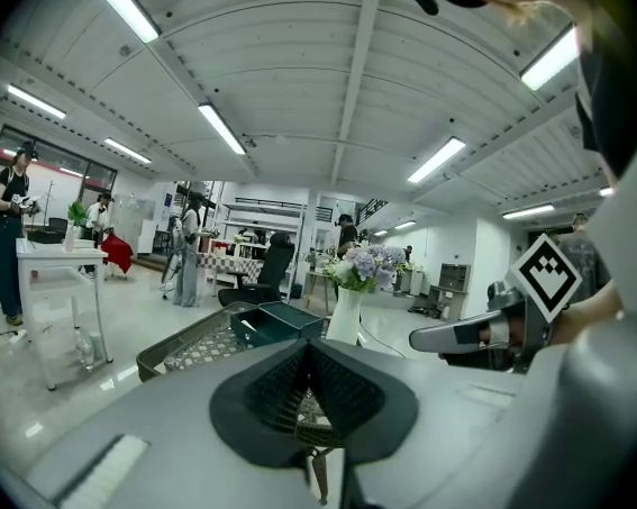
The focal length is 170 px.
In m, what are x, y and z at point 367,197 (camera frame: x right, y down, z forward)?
(1.171, -1.360, 3.838)

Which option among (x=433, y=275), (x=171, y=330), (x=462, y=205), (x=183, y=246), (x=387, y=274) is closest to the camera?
(x=387, y=274)

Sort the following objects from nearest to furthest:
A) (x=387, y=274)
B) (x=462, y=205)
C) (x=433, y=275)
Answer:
(x=387, y=274) → (x=462, y=205) → (x=433, y=275)

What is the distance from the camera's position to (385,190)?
12.500 ft

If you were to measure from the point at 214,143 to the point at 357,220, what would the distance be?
450.6cm

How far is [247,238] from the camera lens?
11.001 ft

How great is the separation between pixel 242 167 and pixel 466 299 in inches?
237.82

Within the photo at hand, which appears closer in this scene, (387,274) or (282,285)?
(387,274)

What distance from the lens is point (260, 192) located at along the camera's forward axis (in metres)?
5.211

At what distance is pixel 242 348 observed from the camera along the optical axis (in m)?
0.457

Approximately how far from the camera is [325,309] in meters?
2.899

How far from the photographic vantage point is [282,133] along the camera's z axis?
238.4cm

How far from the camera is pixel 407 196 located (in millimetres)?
3825

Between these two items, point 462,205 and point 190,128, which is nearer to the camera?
point 190,128

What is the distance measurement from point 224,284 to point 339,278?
3586mm

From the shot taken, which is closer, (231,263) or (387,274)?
(387,274)

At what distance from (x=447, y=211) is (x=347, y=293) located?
481.7 centimetres

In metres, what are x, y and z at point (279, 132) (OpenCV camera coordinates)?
(-0.619, -1.996, 2.369)

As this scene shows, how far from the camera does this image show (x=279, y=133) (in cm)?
239.3

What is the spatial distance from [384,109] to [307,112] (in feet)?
3.303

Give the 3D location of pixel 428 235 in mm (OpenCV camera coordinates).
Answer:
(3296, -586, 4588)

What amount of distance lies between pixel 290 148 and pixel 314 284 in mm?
2527

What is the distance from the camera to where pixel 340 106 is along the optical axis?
1735mm
